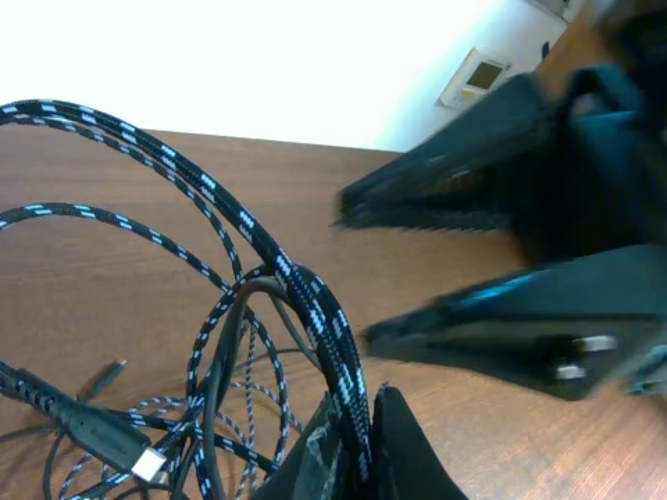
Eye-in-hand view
Point (424, 302) is at a depth of 68.5 cm.
Relative to the camera, point (556, 131) sits at a depth of 14.3 cm.
Looking through the camera, point (246, 35) is about 62.1 cm away.
